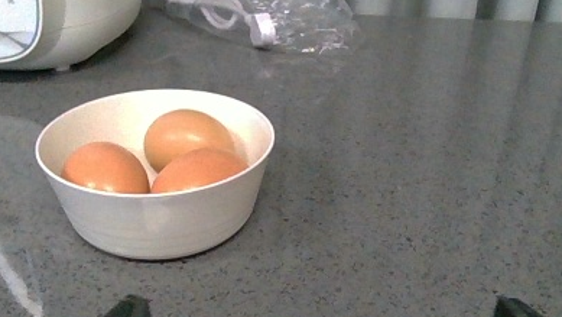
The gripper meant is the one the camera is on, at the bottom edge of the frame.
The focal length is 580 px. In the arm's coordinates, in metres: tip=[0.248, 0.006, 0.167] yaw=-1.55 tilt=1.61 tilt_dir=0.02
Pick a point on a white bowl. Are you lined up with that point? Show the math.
White bowl: pixel (133, 226)
Going straight down, the gripper lands: below the picture
Gap right in the picture ≈ -0.067 m
Gap up in the picture ≈ 0.140 m
Picture right, in the arm's axes = (cos(yaw), sin(yaw)) = (cos(-1.55), sin(-1.55)) = (0.021, -1.000)
Picture up, in the arm's axes = (-sin(yaw), cos(yaw)) = (1.000, 0.021)
Move = gap right · picture right + gap up · picture up = -0.067 · (0.021, -1.000) + 0.140 · (1.000, 0.021) = (0.139, 0.070) m
New position = tip + move = (0.248, 0.006) + (0.139, 0.070) = (0.387, 0.076) m
Distance to move = √(0.139² + 0.070²) = 0.156 m
Lined up (within 0.02 m)? 0.156 ≥ 0.02, so no
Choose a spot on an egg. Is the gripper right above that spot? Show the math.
Egg: pixel (100, 165)
Going straight down, the gripper lands: below the picture
Gap right in the picture ≈ -0.087 m
Gap up in the picture ≈ 0.172 m
Picture right, in the arm's axes = (cos(yaw), sin(yaw)) = (cos(-1.55), sin(-1.55)) = (0.021, -1.000)
Picture up, in the arm's axes = (-sin(yaw), cos(yaw)) = (1.000, 0.021)
Move = gap right · picture right + gap up · picture up = -0.087 · (0.021, -1.000) + 0.172 · (1.000, 0.021) = (0.170, 0.091) m
New position = tip + move = (0.248, 0.006) + (0.170, 0.091) = (0.418, 0.097) m
Distance to move = √(0.170² + 0.091²) = 0.193 m
Lined up (within 0.02 m)? 0.193 ≥ 0.02, so no
